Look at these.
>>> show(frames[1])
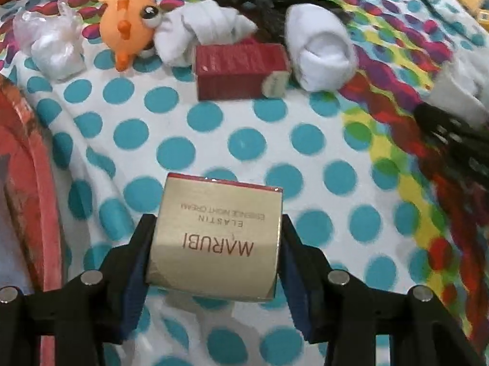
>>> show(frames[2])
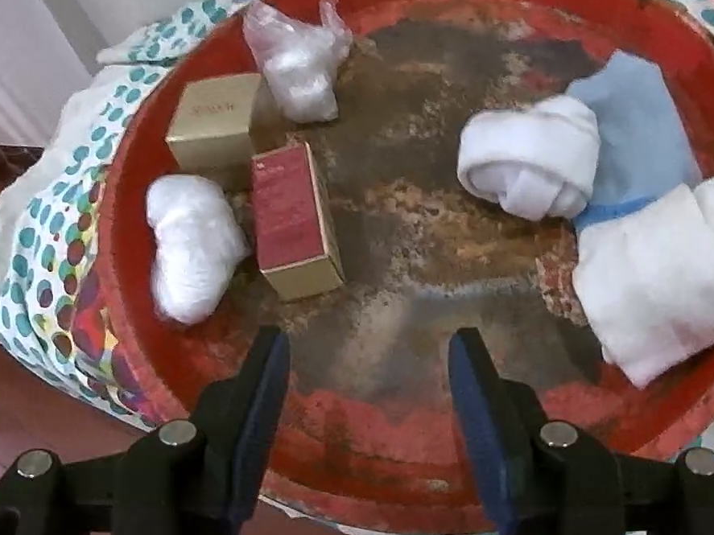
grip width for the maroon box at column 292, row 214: 3 cm
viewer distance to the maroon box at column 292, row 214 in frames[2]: 20 cm
